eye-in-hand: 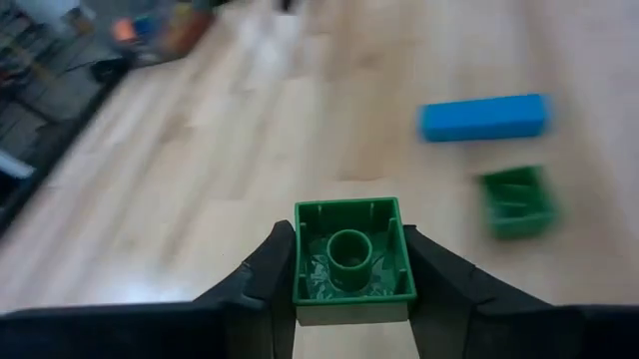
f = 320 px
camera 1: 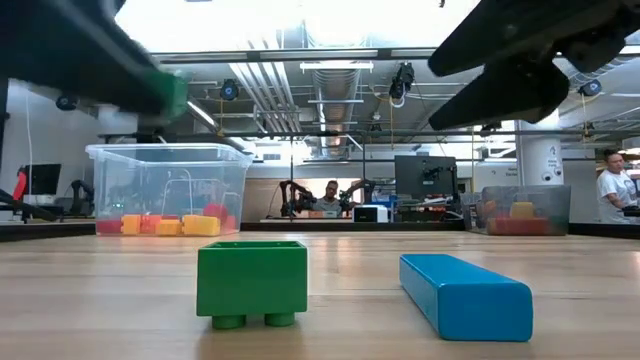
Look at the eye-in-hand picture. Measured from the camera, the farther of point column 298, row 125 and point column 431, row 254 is point column 298, row 125.
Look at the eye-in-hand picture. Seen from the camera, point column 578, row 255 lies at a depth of 0.159 meters.
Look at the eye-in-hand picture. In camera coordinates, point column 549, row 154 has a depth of 0.192 meters.
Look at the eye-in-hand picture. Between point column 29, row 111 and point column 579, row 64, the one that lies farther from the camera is point column 29, row 111.
